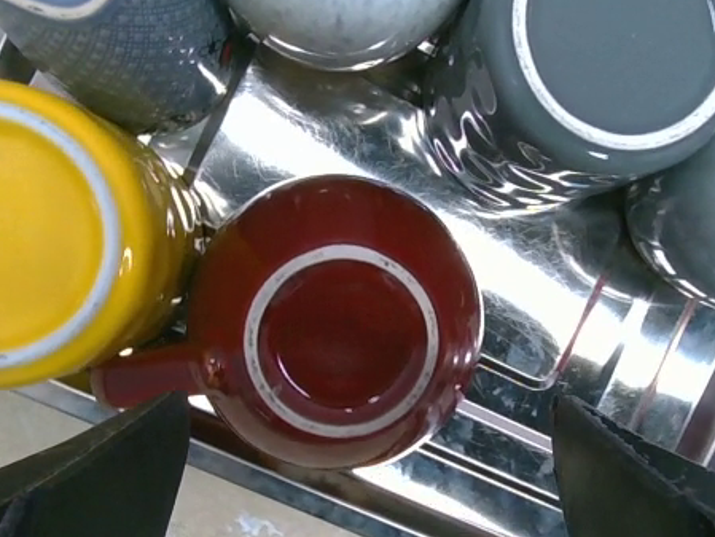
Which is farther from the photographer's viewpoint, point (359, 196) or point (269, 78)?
point (269, 78)

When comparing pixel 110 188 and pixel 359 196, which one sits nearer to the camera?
pixel 110 188

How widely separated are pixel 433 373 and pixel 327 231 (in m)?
0.052

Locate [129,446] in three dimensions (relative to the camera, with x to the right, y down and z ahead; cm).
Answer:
(-4.2, 3.3, 11.6)

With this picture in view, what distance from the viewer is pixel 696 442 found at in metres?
0.265

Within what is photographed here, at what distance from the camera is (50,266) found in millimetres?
167

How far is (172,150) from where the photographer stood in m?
0.254

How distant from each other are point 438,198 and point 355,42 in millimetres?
85

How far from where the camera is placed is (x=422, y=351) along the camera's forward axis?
176 mm

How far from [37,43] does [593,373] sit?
23.6 cm

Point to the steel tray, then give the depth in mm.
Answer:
(583, 381), 266 mm

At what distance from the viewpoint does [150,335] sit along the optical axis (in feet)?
0.715

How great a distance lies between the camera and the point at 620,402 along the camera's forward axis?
0.266m

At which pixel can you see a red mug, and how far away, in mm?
(336, 325), 177 mm

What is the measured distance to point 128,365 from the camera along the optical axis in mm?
209

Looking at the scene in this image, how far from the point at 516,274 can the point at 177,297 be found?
5.43 inches

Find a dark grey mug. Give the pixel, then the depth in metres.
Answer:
(623, 31), 0.174 metres

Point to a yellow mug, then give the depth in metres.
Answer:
(2, 230), 0.167 metres

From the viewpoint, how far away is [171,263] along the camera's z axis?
198mm

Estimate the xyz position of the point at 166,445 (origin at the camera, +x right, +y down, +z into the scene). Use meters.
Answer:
(-0.041, 0.038, 0.134)
